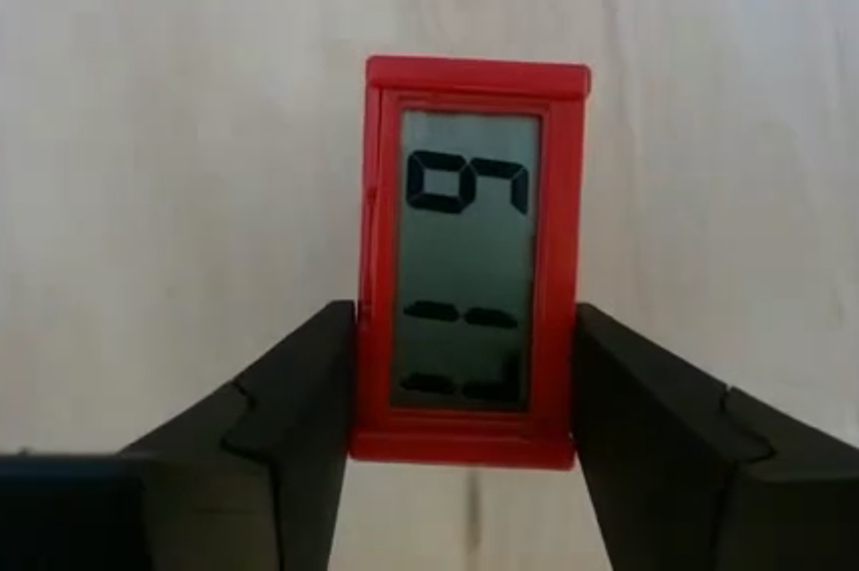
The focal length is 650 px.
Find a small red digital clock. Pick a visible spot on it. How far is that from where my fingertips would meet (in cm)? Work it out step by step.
Where the fingertips would meet: at (455, 331), depth ≈ 11.0 cm
Small red digital clock: at (472, 122), depth ≈ 9.8 cm
Ahead = object depth - fingertip depth = 9.8 - 11.0 = -1.2 cm
Right of the fingertips ≈ 0.2 cm
Down from the fingertips ≈ -3.4 cm
Total distance = √(ahead² + right² + down²) = √((-1.2)² + 0.2² + (-3.4)²) = 3.6 cm
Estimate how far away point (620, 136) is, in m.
0.142
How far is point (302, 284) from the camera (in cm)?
14.5
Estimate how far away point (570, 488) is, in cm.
14.3
